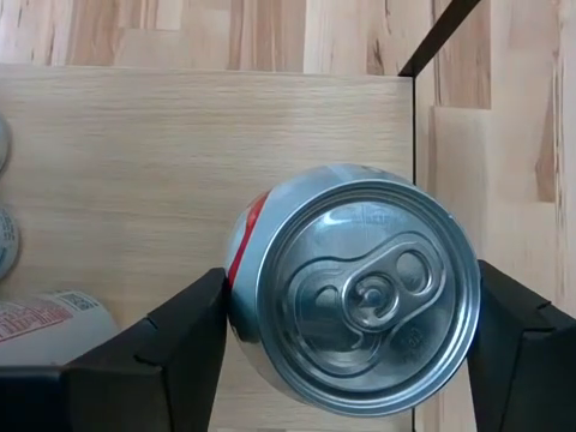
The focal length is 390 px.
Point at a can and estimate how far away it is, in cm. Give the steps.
Position in the image: (353, 271)
Edge pixels: (232, 290), (479, 290)
Size in the image = 479 - 232 = 247 px
True size: about 5.6 cm
Depth = focal length * true size / size in the image = 390 * 5.6 / 247 = 8.8 cm
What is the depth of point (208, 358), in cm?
8.2
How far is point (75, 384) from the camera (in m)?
0.038
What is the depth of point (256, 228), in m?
0.094
